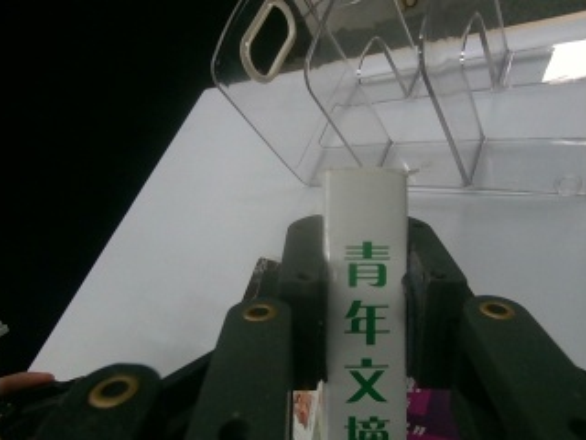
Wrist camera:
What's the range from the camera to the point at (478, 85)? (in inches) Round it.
13 inches.
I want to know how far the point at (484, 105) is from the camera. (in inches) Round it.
12 inches.
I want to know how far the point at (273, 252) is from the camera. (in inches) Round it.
14 inches.
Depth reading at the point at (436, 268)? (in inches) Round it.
3 inches.
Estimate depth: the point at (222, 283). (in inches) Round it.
15 inches.
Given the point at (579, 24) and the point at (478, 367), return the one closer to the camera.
The point at (478, 367).
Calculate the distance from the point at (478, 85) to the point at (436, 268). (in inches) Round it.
12 inches.
